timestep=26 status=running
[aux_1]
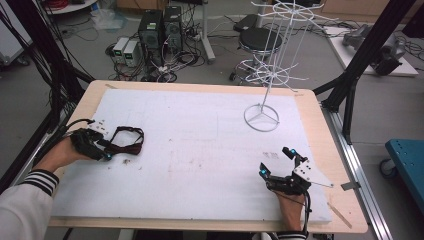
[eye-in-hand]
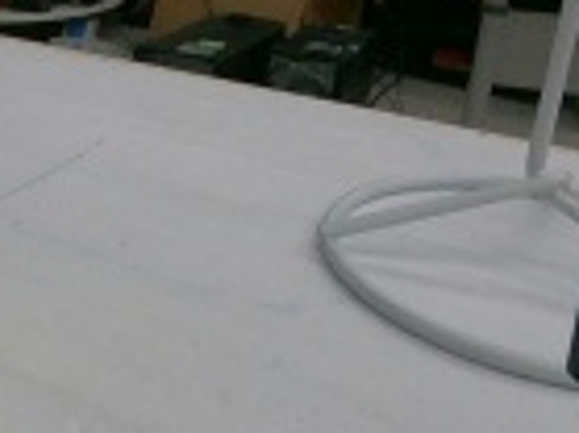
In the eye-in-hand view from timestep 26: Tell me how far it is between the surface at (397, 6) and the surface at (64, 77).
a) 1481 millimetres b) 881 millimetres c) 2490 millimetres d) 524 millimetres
c
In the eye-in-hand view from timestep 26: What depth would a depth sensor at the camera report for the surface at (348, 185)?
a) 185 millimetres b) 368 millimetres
b
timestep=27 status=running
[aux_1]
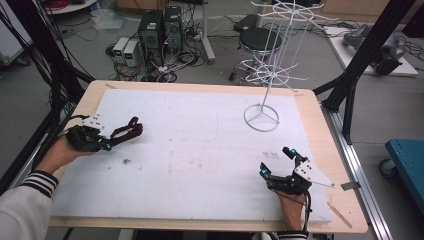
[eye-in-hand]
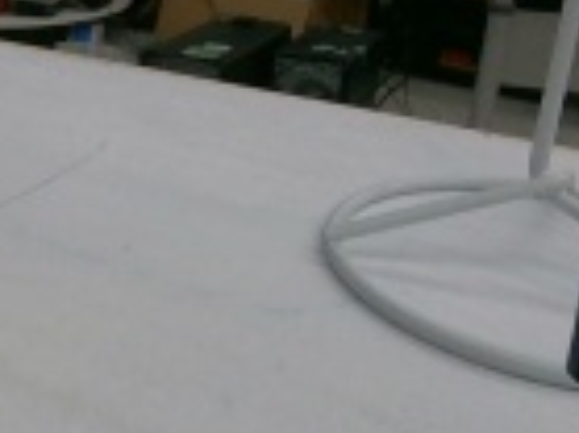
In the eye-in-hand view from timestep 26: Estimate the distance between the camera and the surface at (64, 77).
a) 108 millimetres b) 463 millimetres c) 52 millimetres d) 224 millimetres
b
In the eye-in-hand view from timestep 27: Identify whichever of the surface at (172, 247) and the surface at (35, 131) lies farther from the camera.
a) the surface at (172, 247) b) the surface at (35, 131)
b
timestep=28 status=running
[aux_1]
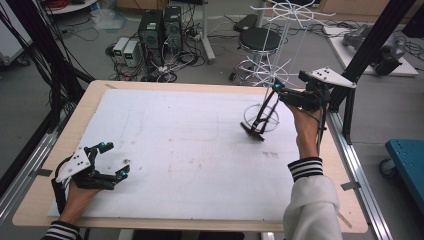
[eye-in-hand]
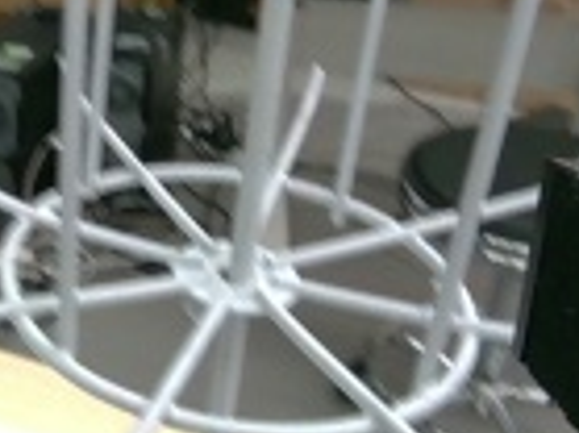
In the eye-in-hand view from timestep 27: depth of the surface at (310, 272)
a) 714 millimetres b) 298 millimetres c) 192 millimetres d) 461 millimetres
b
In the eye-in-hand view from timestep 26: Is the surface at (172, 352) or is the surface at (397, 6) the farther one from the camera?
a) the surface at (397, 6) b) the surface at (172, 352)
a
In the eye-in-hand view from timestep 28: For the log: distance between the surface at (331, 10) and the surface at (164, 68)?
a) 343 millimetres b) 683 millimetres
a
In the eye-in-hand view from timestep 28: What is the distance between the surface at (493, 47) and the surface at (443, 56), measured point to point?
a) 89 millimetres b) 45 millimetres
a
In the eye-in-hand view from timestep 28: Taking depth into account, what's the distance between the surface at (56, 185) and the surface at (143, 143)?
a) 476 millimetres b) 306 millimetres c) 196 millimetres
c
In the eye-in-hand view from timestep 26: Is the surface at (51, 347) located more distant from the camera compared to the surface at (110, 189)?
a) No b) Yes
a
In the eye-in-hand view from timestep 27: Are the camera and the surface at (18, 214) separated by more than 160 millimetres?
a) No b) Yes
b
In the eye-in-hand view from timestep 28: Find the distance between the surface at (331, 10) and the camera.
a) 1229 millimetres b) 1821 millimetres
b
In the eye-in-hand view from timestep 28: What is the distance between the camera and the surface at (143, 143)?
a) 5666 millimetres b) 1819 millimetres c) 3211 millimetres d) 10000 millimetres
b
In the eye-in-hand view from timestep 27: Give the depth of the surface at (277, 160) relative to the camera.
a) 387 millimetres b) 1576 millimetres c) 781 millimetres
a
